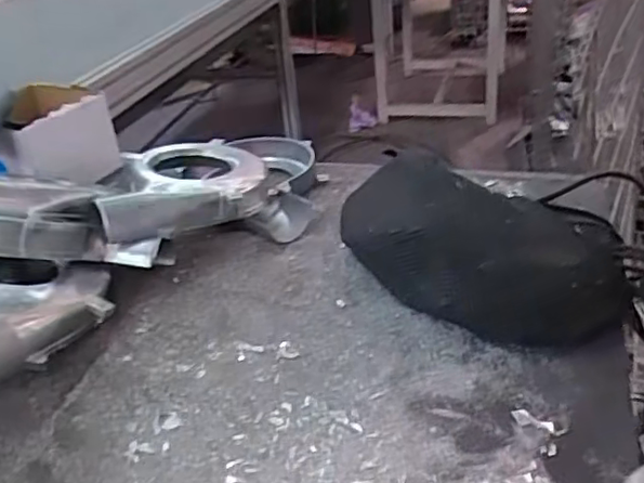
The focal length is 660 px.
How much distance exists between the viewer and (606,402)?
441mm

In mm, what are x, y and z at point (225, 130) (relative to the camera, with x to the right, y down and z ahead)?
(-419, -483, 2880)

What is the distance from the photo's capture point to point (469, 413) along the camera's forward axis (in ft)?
1.463

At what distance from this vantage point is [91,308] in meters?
0.522

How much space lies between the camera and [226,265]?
24.68 inches

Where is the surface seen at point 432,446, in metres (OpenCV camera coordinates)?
(0.070, 0.131, 0.424)

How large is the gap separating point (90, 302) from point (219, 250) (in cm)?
15.8

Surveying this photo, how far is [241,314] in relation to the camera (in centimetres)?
55.9

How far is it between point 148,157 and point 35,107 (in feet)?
0.707

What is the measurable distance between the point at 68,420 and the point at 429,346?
0.880 ft

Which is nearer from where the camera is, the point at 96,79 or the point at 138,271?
the point at 138,271

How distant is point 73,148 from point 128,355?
329 millimetres

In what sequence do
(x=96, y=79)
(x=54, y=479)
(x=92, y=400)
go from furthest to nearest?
(x=96, y=79) → (x=92, y=400) → (x=54, y=479)

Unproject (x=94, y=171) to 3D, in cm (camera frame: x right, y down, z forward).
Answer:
(-27.2, -8.3, 78.9)

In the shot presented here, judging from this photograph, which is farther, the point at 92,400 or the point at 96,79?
the point at 96,79

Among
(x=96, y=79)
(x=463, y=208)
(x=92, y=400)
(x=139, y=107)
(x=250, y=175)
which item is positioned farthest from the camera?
(x=139, y=107)

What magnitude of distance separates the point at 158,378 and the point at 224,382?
2.06 inches

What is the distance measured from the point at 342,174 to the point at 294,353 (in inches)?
11.53

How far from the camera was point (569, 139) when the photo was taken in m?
1.695

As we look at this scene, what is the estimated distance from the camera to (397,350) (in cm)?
50.3

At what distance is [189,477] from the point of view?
41.9 cm

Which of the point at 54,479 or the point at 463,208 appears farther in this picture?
the point at 463,208

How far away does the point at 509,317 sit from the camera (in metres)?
0.501
